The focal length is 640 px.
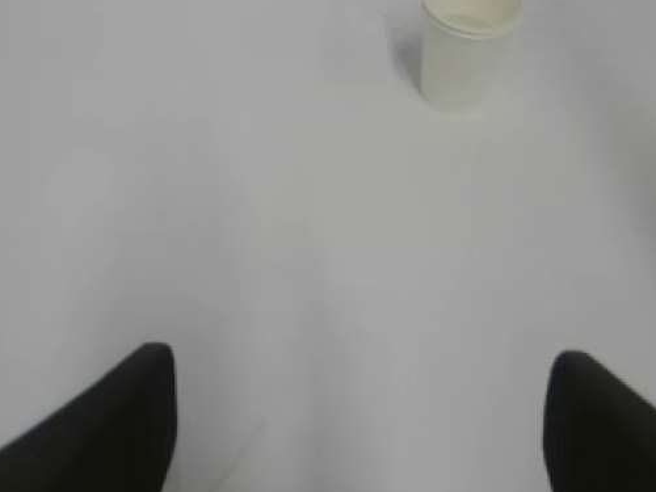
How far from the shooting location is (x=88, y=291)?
39.7 centimetres

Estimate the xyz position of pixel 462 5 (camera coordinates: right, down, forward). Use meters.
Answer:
(0.101, -0.180, 0.472)

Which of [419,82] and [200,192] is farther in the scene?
[419,82]

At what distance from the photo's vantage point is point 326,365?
0.372m

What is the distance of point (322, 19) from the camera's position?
1.851ft

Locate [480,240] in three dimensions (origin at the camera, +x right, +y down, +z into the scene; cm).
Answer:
(10.2, -0.3, 42.6)

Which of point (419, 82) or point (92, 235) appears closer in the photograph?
point (92, 235)

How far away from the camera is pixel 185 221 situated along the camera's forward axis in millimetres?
430

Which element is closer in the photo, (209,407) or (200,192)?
(209,407)

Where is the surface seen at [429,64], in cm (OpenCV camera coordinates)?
(7.5, -13.4, 46.7)

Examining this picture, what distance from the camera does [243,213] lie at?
17.10 inches

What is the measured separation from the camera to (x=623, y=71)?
0.532 metres

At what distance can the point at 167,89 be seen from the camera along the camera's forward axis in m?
0.503

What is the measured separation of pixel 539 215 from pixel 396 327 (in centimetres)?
13.6

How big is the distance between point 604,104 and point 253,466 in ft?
1.259

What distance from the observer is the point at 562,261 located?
41.8 centimetres

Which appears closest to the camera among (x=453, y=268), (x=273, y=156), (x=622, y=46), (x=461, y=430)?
(x=461, y=430)

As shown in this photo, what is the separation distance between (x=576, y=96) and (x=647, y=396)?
255 millimetres

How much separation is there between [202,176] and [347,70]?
6.24 inches

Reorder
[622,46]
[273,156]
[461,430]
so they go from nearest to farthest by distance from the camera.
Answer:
[461,430], [273,156], [622,46]

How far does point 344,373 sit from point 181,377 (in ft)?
0.295

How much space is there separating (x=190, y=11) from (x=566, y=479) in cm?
54.0

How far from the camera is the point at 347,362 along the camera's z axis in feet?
1.226
